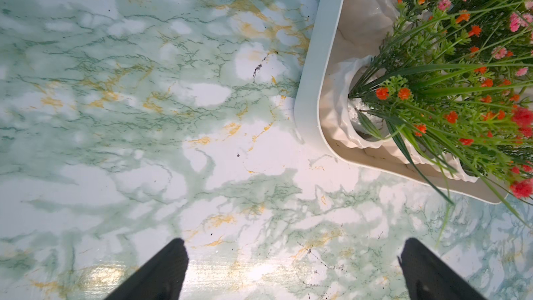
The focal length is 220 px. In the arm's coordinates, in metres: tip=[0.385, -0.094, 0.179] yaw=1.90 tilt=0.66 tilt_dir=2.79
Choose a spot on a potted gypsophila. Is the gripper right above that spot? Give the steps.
Potted gypsophila: pixel (490, 30)
Where the gripper would land: (223, 178)
Error right in the image ≈ 0.213 m
Error up in the image ≈ 0.133 m
Image right, in the arm's axes = (cos(yaw), sin(yaw)) = (cos(1.90), sin(1.90)) = (-0.323, 0.946)
Image up, in the arm's axes = (-sin(yaw), cos(yaw)) = (-0.946, -0.323)
Move = error right * image right + error up * image up = 0.213 * (-0.323, 0.946) + 0.133 * (-0.946, -0.323) = (-0.195, 0.159) m
Goal = tip + move = (0.385, -0.094) + (-0.195, 0.159) = (0.190, 0.065) m
Length of the move = sqrt((-0.195)^2 + 0.159^2) = 0.252 m
Lined up (within 0.02 m)? 0.252 >= 0.02, so no
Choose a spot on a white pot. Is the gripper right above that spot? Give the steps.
White pot: pixel (369, 16)
Where the gripper would land: (223, 178)
Error right in the image ≈ 0.145 m
Error up in the image ≈ 0.166 m
Image right, in the arm's axes = (cos(yaw), sin(yaw)) = (cos(1.90), sin(1.90)) = (-0.323, 0.946)
Image up, in the arm's axes = (-sin(yaw), cos(yaw)) = (-0.946, -0.323)
Move = error right * image right + error up * image up = 0.145 * (-0.323, 0.946) + 0.166 * (-0.946, -0.323) = (-0.204, 0.084) m
Goal = tip + move = (0.385, -0.094) + (-0.204, 0.084) = (0.181, -0.010) m
Length of the move = sqrt((-0.204)^2 + 0.084^2) = 0.221 m
Lined up (within 0.02 m)? 0.221 >= 0.02, so no
